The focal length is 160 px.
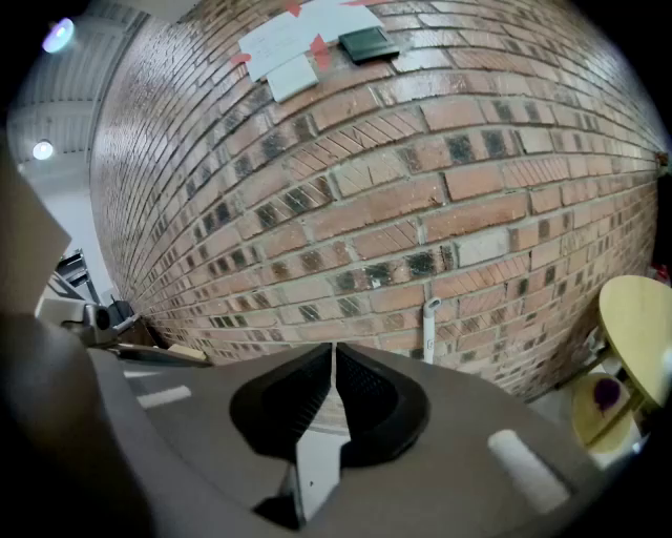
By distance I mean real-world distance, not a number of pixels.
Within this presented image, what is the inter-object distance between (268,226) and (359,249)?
0.19 metres

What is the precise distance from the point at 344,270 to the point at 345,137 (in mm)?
240

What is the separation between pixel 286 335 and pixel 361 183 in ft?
1.39

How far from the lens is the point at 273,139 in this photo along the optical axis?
9.59 inches

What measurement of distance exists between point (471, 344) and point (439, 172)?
399 mm

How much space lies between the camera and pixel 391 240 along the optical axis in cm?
26.8

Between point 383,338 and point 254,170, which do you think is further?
point 383,338

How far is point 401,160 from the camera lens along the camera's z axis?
0.712 feet

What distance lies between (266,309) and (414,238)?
39.2 cm

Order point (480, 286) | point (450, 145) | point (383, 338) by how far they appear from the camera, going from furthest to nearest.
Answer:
point (383, 338)
point (480, 286)
point (450, 145)

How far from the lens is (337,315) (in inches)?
13.91

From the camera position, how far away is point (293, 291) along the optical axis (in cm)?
35.7

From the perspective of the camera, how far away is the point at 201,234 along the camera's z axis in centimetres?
36.6

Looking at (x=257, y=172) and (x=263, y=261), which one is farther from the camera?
(x=263, y=261)

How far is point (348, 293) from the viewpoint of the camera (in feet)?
1.07

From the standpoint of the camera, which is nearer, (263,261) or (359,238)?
(359,238)

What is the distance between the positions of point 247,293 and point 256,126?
39.9cm

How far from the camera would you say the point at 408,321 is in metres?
0.32

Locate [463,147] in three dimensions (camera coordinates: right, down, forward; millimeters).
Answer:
(212, -197, 182)

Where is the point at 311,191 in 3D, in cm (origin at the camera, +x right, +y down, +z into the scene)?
(-4.3, -13.4, 26.7)

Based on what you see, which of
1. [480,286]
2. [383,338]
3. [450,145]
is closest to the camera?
[450,145]

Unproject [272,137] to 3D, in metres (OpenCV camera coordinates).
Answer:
(-0.120, -0.248, 0.242)

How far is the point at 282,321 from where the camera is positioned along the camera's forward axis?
402 millimetres
